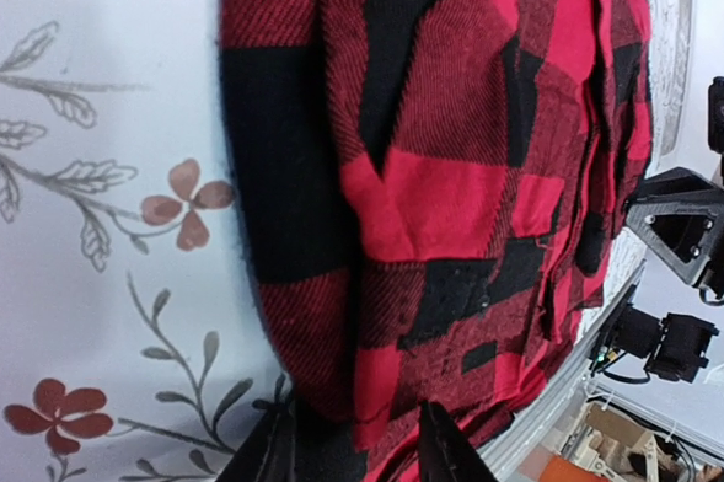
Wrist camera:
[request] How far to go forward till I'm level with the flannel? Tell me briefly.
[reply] Something like 0.8 in.
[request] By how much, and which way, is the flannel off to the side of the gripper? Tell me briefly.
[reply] For the flannel: 0.6 in to the right.
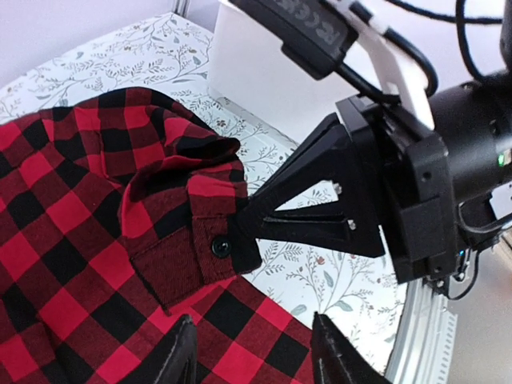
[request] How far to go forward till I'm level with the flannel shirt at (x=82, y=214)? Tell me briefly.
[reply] Something like 6.1 in.
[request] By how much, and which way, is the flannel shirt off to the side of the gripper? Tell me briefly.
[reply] For the flannel shirt: 7.3 in to the left.
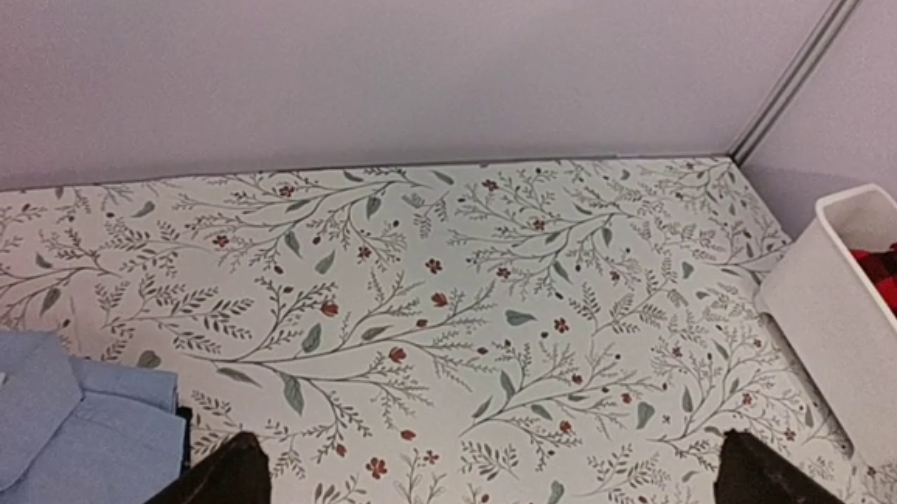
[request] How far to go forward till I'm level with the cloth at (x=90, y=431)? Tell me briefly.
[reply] Something like 3.5 in.
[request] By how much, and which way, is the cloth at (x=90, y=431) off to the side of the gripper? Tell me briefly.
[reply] For the cloth at (x=90, y=431): 9.5 in to the left.
